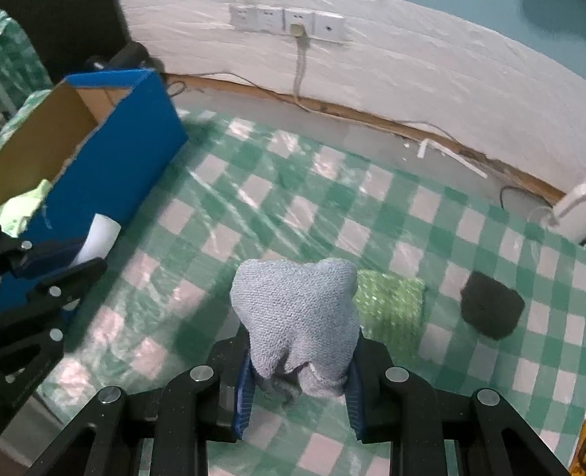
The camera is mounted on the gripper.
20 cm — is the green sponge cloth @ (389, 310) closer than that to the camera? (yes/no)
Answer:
no
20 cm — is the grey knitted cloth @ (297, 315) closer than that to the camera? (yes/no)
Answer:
yes
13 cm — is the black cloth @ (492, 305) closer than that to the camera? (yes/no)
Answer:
no
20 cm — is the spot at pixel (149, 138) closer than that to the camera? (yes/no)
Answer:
no
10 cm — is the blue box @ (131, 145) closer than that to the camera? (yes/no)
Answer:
no
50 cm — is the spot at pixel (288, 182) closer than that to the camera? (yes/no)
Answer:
yes
